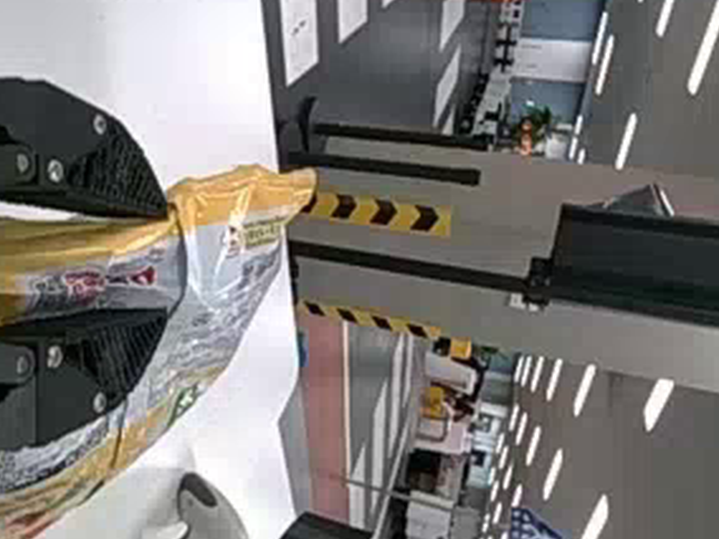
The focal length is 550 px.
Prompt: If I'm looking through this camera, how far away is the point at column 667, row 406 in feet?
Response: 16.0

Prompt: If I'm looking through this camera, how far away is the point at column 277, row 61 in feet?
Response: 7.5

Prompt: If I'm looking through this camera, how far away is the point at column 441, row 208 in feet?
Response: 8.1

